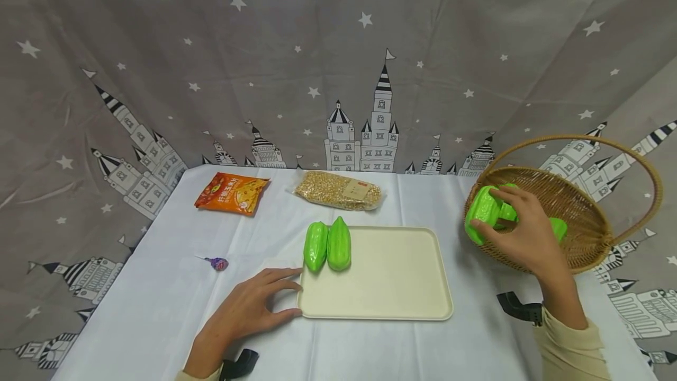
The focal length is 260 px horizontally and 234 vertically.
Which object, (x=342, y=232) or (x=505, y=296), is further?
(x=342, y=232)

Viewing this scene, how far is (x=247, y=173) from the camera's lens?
71.9cm

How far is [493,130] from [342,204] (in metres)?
0.40

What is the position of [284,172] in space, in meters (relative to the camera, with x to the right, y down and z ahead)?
(-0.148, -0.054, 0.711)

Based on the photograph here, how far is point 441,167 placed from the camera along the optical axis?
0.70 metres

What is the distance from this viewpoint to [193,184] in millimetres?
691

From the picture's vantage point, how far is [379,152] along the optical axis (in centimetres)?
67.8

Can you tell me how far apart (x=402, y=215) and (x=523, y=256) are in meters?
0.30

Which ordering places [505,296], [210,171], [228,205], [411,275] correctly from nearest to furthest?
[505,296]
[411,275]
[228,205]
[210,171]

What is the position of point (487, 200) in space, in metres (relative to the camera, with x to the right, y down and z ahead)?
(0.265, 0.020, 0.444)

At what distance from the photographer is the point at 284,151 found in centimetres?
69.6

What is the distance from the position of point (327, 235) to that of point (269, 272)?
0.14 metres

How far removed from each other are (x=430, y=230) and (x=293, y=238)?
32.2cm

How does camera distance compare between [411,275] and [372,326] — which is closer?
[372,326]

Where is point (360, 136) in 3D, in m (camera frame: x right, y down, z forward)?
(0.055, -0.151, 0.640)

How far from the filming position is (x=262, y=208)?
0.64m

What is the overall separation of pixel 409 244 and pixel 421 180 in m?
0.23

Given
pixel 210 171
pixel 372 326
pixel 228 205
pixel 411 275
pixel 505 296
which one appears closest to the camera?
pixel 505 296

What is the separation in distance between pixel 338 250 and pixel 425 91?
41.6 cm

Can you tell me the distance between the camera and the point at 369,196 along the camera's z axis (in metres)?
0.63

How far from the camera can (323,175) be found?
2.229 feet

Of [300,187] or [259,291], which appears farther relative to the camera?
[300,187]

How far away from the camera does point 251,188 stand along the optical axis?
0.66 m
